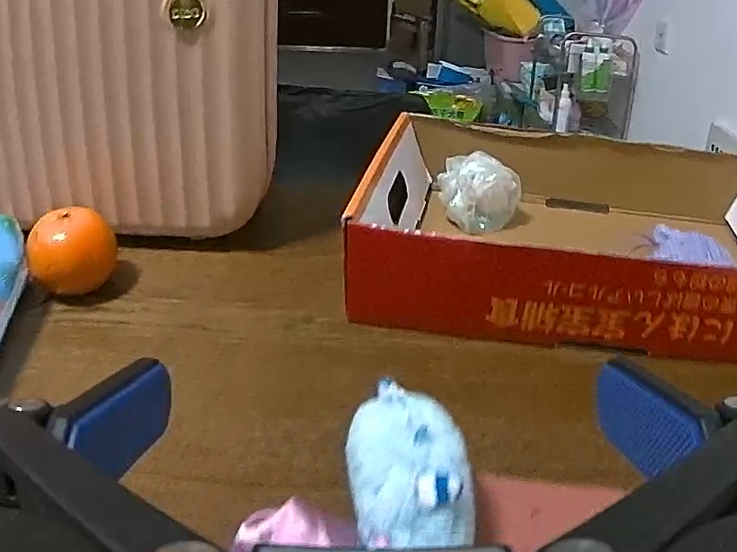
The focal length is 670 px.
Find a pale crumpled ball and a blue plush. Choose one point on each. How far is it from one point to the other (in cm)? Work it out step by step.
Pale crumpled ball: pixel (480, 189), depth ≈ 52.4 cm
Blue plush: pixel (410, 467), depth ≈ 20.5 cm
Difference in the image plane ≈ 11.5 cm
Depth difference = 52.4 - 20.5 = 31.9 cm
Straight-line distance = √(difference in the image plane² + depth difference²) = √(11.5² + 31.9²) = 33.9 cm
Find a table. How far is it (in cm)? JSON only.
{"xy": [247, 319], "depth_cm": 41.5}
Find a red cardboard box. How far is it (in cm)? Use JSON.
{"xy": [596, 310], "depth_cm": 38.1}
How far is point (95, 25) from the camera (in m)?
0.413
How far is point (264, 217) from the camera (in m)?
0.546
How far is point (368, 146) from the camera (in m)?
1.281
